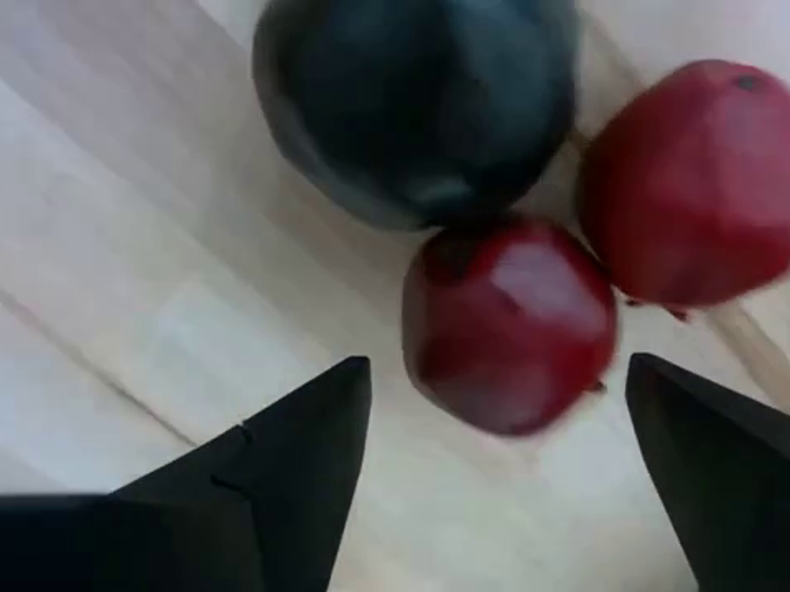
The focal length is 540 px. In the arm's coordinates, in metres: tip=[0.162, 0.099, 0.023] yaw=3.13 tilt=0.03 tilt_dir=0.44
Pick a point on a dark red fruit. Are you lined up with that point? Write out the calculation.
Dark red fruit: pixel (507, 293)
Where the gripper would land: (510, 383)
Error right in the picture ≈ -0.002 m
Error up in the picture ≈ 0.021 m
Picture right, in the arm's axes = (cos(yaw), sin(yaw)) = (cos(3.13), sin(3.13)) = (-1.000, 0.012)
Picture up, in the arm's axes = (-sin(yaw), cos(yaw)) = (-0.012, -1.000)
Move = error right · picture right + error up · picture up = -0.002 · (-1.000, 0.012) + 0.021 · (-0.012, -1.000) = (0.002, -0.021) m
Target = tip + move = (0.162, 0.099) + (0.002, -0.021) = (0.164, 0.078) m
Length of the move = √(0.002² + (-0.021)²) = 0.021 m
Lined up (within 0.02 m)? 0.021 ≥ 0.02, so no
